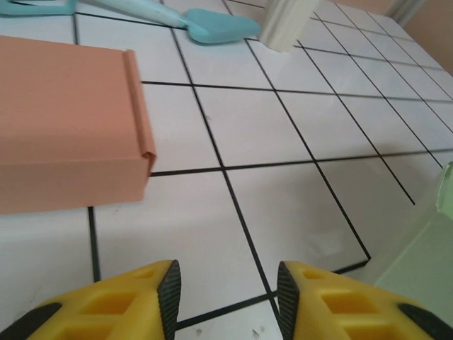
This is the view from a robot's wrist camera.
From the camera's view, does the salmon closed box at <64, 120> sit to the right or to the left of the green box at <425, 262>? Left
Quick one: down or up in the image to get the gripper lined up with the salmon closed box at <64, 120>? Up
